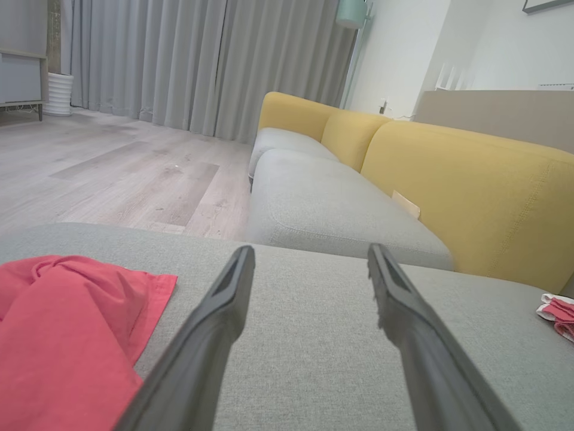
Please report the distance between the lens and the garment at [33, 317].
approx. 0.19 m
Please report the distance between the lens and the spot at pixel [49, 209].
approx. 1.21 m
Please report the distance between the lens and the spot at pixel [36, 185].
approx. 1.39 m
Please report the distance between the lens and the spot at pixel [235, 193].
approx. 1.89 m
Please report the distance between the lens and the spot at pixel [344, 246].
approx. 0.72 m
Please report the distance between the lens and the spot at pixel [128, 69].
approx. 3.41 m
What's the z-distance of the spot at pixel [152, 93] from the camera?
approx. 3.54 m
